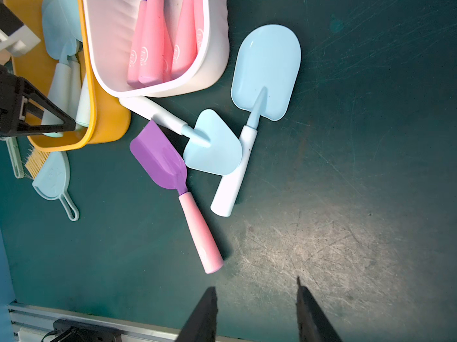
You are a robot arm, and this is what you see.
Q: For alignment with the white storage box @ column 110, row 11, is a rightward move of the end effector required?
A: Nope.
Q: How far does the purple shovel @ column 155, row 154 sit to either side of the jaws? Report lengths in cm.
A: About 13.4cm left, I think.
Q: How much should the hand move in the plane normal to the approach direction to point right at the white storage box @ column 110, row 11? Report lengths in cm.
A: Shift 17.8cm left and 14.3cm up.
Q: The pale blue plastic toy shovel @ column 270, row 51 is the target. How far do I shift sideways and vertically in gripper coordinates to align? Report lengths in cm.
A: Go 1.8cm right and 9.9cm up.
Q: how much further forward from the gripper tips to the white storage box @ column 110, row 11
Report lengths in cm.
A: 26.4cm or so.
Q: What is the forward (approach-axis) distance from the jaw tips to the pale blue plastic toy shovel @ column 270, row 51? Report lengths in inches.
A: 7.9in in the pointing direction.
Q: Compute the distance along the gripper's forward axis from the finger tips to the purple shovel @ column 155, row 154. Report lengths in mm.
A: 220mm from the fingertips.
